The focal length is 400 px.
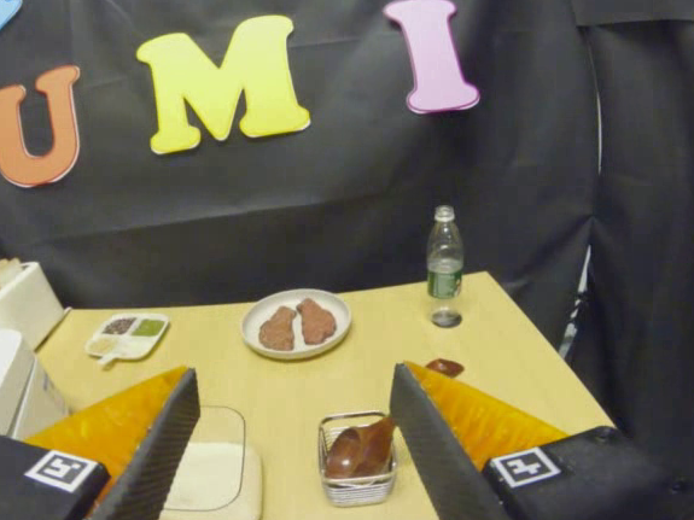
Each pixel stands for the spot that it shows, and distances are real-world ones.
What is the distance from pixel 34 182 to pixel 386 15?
3.086ft

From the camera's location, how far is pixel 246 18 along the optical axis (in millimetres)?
663

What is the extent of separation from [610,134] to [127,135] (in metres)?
1.140

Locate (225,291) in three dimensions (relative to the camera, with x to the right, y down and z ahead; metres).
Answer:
(-0.277, 0.086, 0.862)

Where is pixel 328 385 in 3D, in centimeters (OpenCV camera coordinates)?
(-2.1, 21.1, 54.8)

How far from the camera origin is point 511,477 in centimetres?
7.0

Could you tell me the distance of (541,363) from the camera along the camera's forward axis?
0.521 meters

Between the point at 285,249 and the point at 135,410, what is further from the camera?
the point at 285,249

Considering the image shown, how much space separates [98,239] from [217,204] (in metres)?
0.314

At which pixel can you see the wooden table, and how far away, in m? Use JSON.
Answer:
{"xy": [479, 323], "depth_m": 0.642}

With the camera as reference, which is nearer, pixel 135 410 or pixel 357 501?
pixel 135 410

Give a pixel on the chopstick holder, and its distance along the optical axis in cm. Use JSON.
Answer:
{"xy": [359, 490], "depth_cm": 32.2}

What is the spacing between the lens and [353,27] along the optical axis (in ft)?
2.276

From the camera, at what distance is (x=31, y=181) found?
2.261 ft

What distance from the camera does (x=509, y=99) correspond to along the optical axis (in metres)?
0.773

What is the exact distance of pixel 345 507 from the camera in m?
0.344

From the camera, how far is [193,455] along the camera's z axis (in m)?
0.399

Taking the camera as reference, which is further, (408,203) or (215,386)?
(408,203)

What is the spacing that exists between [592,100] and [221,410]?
1.101m
